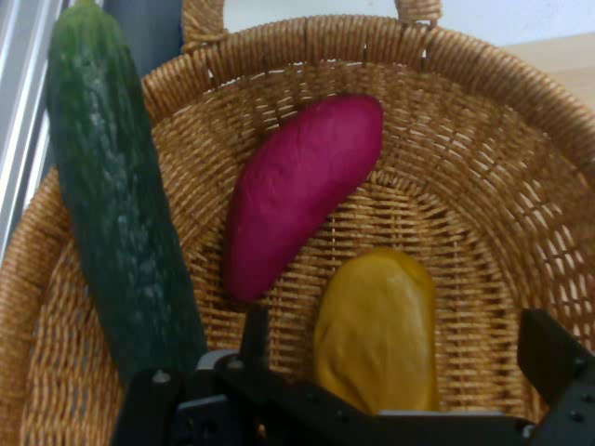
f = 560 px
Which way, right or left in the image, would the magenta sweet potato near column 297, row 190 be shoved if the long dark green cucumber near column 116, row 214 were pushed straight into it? Right.
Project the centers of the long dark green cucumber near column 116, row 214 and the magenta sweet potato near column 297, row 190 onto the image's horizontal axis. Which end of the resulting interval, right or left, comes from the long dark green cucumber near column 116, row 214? Left.
